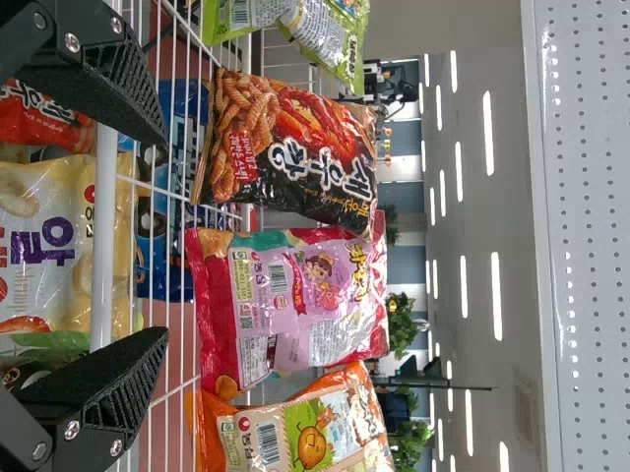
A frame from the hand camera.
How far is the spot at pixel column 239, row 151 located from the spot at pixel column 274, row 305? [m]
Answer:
0.150m
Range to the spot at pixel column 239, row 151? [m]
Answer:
0.369m
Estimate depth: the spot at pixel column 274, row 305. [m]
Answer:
0.368m
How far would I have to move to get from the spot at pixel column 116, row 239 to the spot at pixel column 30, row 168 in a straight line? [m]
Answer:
0.099m
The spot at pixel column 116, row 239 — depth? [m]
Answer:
0.369m
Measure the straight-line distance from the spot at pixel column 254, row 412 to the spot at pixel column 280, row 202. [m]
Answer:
0.202m
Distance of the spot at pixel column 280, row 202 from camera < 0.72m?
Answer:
yes
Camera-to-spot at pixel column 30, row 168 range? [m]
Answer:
0.354m
